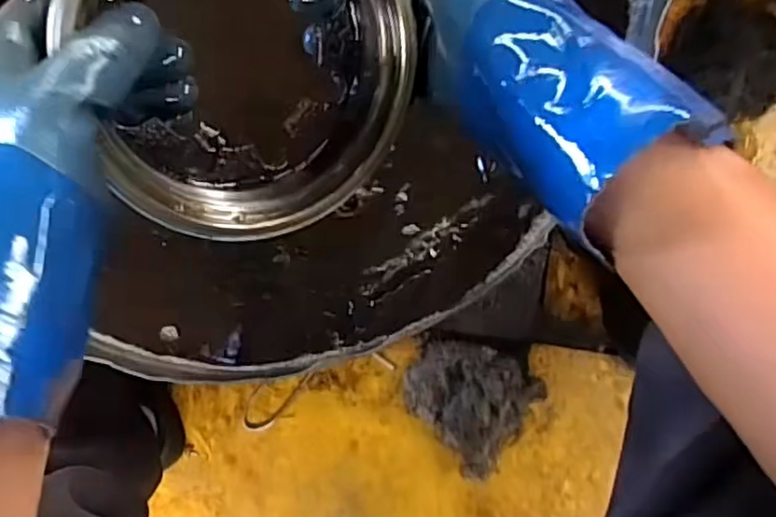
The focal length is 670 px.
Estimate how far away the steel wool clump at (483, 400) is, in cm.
79.9
